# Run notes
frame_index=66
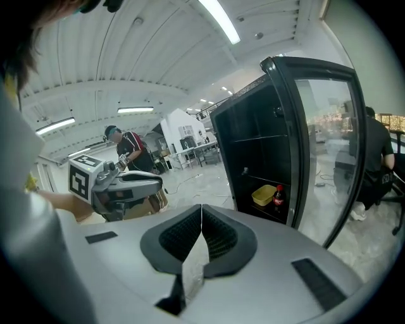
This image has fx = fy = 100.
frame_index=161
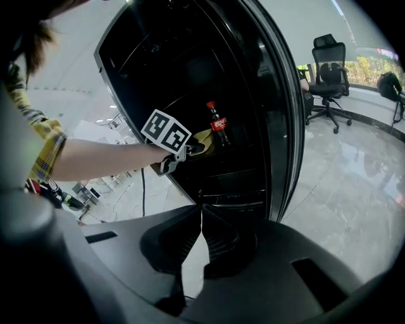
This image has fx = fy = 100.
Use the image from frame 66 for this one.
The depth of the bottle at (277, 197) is 0.36 m.
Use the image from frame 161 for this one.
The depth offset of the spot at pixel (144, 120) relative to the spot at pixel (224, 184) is -0.22 m.
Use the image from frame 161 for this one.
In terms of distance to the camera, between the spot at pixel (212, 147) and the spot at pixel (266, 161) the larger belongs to the spot at pixel (212, 147).
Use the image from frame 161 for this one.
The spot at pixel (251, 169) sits 0.42 m from the camera.
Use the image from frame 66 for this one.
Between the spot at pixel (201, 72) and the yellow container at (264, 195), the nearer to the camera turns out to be the yellow container at (264, 195).
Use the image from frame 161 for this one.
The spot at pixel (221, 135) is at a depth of 0.31 m.
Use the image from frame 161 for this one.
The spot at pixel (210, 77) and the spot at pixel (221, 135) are 0.28 m apart.
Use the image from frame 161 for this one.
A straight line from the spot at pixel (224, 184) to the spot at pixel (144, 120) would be 0.46 m long.
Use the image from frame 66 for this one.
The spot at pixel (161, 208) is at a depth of 1.35 m.
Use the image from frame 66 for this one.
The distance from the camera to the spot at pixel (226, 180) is 1.70 m.
